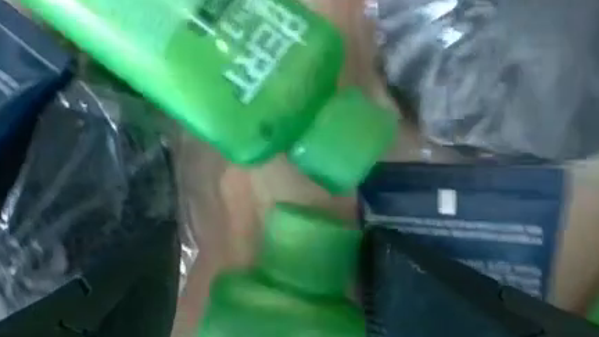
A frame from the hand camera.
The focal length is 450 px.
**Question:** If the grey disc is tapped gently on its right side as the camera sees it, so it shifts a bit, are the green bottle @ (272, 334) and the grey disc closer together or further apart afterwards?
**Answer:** closer together

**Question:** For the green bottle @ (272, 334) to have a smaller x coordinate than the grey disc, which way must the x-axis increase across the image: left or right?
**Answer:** right

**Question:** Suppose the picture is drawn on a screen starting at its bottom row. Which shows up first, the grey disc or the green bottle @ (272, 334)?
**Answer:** the green bottle

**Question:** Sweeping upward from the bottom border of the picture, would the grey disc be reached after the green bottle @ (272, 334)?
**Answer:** yes

